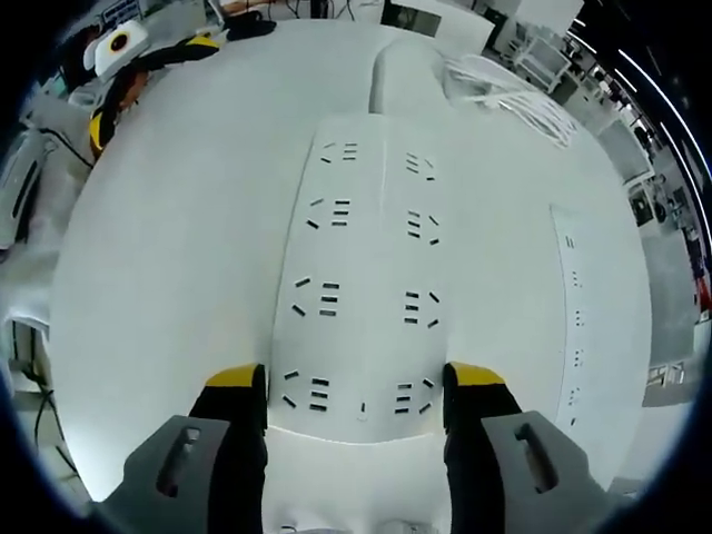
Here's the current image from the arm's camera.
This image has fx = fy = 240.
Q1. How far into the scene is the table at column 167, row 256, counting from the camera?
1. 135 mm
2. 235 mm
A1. 1. 135 mm

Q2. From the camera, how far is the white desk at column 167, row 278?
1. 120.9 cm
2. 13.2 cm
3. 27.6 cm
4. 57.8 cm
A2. 2. 13.2 cm

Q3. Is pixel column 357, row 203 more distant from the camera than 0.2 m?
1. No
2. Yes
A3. 1. No

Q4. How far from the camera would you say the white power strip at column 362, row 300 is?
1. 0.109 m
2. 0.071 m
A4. 1. 0.109 m

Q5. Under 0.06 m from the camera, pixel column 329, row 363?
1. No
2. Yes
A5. 1. No

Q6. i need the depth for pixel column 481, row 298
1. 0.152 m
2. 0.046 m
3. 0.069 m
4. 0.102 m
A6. 1. 0.152 m

